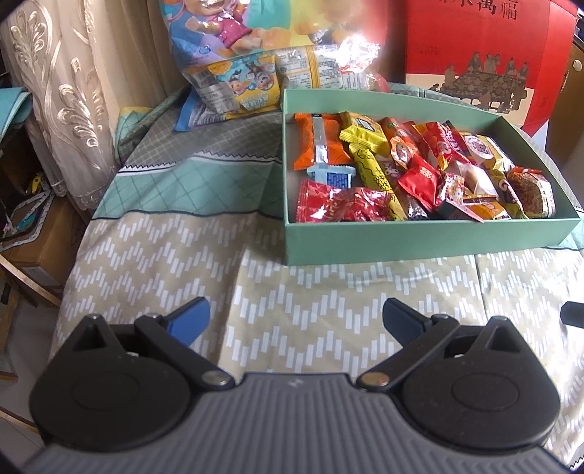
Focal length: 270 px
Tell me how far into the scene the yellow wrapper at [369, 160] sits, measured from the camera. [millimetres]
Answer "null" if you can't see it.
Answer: It's about 280 mm away.
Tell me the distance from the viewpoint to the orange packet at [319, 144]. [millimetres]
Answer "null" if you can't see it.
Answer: I'd estimate 301 mm.
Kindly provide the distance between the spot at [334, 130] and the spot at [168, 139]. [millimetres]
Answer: Just about 258 mm.
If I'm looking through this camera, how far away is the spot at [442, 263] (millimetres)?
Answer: It's about 236 mm away.
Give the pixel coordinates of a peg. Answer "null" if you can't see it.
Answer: null
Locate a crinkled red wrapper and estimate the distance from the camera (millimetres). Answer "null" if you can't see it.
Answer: [339, 205], 240 mm
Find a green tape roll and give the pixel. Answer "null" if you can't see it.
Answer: null
